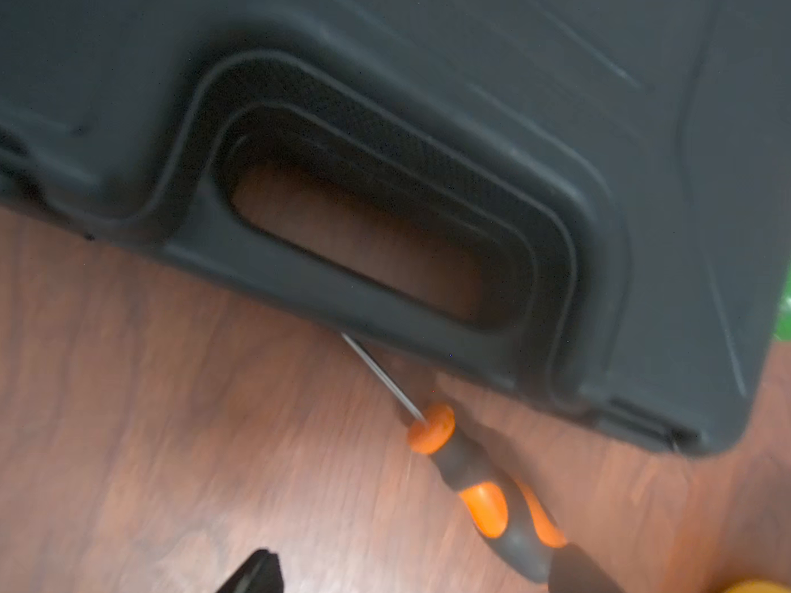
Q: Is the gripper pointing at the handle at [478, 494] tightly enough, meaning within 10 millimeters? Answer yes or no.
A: No.
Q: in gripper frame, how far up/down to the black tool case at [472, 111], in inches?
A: Up by 3.7 inches.
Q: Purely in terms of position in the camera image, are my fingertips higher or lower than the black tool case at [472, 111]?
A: Lower.
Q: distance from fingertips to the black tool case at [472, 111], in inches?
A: Around 3.9 inches.
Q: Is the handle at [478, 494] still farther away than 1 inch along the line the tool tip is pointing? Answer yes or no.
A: Yes.
